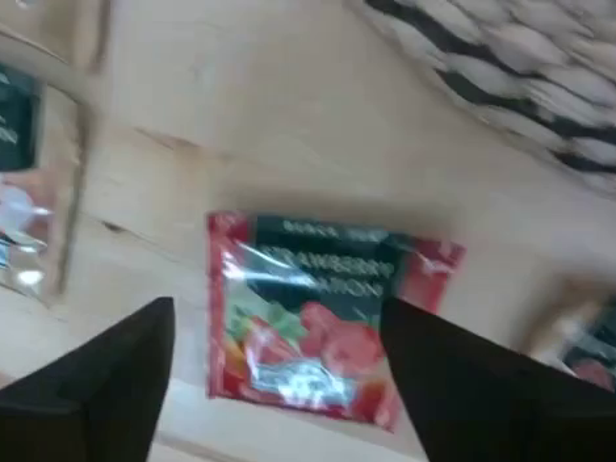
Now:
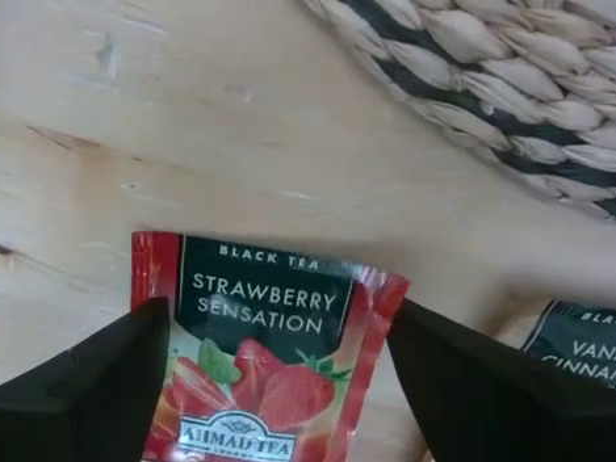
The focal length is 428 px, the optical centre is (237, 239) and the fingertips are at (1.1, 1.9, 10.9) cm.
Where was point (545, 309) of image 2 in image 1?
[605, 300]
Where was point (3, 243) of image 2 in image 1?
[114, 222]
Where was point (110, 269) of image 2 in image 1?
[197, 244]
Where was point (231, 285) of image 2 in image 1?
[295, 254]
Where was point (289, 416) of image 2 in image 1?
[350, 365]
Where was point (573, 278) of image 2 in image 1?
out of view
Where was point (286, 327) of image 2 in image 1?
[346, 289]
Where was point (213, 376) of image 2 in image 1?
[281, 331]
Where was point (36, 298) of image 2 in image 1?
[137, 266]
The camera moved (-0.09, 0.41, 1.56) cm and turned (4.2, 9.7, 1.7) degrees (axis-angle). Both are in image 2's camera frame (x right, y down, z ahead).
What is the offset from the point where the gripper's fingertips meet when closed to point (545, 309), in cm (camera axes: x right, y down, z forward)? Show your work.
Match in image 1: (605, 300)
Lens distortion: small
Without the rotation = (605, 300) rotated by (-4.2, -9.7, -1.7) degrees = (499, 315)
Disparity in x = 499 - 545 = -46 px
Pixels from centre = 499 - 237 = 262 px
Depth = (focal length * move right - pixels from centre * move ahead) / disparity = (428 * (-0.09) - 262 * 1.56) / (-46) = (-38.52 - 408.72) / (-46) = -447.24 / (-46) = 9.7 cm
Right of the camera = (x - centre x) * depth / focal length = (545 - 237) * 9.7 / 428 = 7.0 cm
Down from the camera = (y - centre y) * depth / focal length = (309 - 239) * 9.7 / 428 = 1.6 cm
From the fingertips = (right, down, depth) - fingertips = (7.0, 1.6, 9.7) - (1.1, 1.9, 10.9) = (5.9, -0.3, -1.2) cm
If I closed now, would that point be between the fingertips? no
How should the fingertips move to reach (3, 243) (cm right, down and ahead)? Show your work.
Match in image 1: (114, 222)
Lens distortion: small
Without the rotation = (114, 222) rotated by (-4.2, -9.7, -1.7) degrees = (31, 258)
Disparity in x = 31 - 3 = 28 px
Pixels from centre = 31 - 237 = -206 px
Depth = (focal length * move right - pixels from centre * move ahead) / disparity = (428 * (-0.09) - (-206) * 1.56) / 28 = (-38.52 - (-321.36)) / 28 = 282.84 / 28 = 10.1 cm
Right of the camera = (x - centre x) * depth / focal length = (3 - 237) * 10.1 / 428 = -5.5 cm
Down from the camera = (y - centre y) * depth / focal length = (243 - 239) * 10.1 / 428 = 0.1 cm
From the fingertips = (right, down, depth) - fingertips = (-5.5, 0.1, 10.1) - (1.1, 1.9, 10.9) = (-6.6, -1.8, -0.8) cm
If I closed now, would that point be between the fingertips? no
